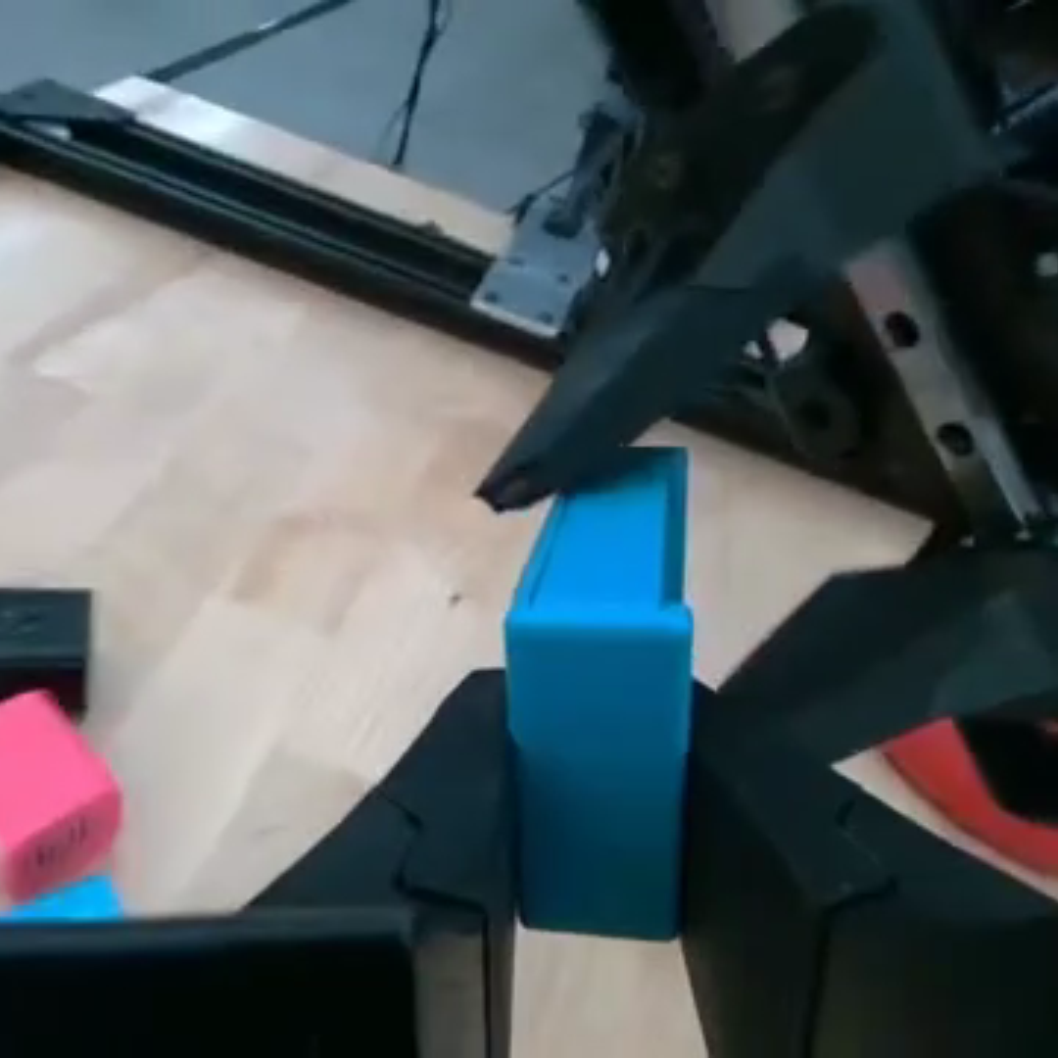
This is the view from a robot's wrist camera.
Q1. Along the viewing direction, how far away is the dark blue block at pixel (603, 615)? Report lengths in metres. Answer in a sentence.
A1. In camera coordinates, the dark blue block at pixel (603, 615) has a depth of 0.081 metres.

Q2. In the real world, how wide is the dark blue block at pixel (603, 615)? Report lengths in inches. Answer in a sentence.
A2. The true width of the dark blue block at pixel (603, 615) is 0.6 inches.

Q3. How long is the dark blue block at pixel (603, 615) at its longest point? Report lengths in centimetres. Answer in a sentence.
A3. The estimate for the length of the dark blue block at pixel (603, 615) is 4.7 centimetres.

